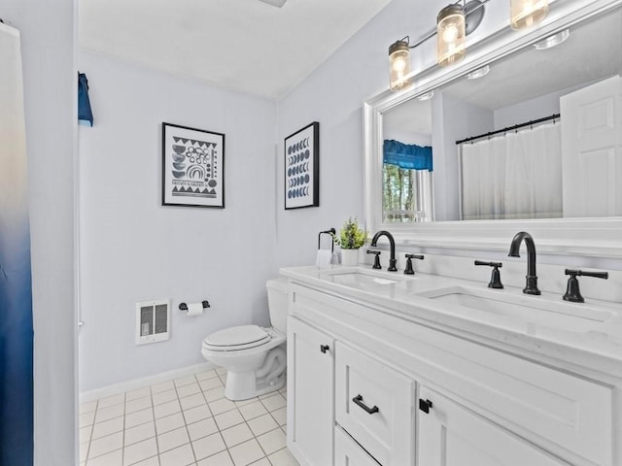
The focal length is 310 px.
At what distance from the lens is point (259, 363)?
2.00 metres

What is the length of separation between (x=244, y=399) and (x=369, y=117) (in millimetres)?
1931

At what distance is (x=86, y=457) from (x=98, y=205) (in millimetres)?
1435

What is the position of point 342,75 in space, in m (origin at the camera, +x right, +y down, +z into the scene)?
(0.20, -1.00, 1.93)

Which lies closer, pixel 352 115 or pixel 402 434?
pixel 402 434

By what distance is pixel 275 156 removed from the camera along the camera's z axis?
8.99 feet

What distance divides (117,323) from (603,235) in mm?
2588

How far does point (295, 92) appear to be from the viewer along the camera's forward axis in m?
2.46

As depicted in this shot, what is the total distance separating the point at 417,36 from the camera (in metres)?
1.46

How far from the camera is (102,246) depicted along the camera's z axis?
2053mm

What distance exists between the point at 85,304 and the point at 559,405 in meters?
2.41

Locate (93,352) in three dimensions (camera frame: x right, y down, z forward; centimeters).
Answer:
(-145, 80, 204)

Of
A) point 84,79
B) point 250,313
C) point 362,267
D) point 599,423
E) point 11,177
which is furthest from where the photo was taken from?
point 250,313

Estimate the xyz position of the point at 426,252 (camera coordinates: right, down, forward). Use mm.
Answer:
(543, 94, 1438)

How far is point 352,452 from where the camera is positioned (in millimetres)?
1070

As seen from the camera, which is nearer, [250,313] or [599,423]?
[599,423]

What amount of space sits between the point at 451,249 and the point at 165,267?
195 cm

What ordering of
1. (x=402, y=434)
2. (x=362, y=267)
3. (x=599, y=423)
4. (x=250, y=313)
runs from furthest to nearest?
(x=250, y=313)
(x=362, y=267)
(x=402, y=434)
(x=599, y=423)

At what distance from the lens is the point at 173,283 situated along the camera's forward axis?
2.30 metres

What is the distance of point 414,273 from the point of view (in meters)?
1.39

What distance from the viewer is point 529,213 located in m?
1.08

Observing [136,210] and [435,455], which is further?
[136,210]

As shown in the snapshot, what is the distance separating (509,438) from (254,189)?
234 centimetres
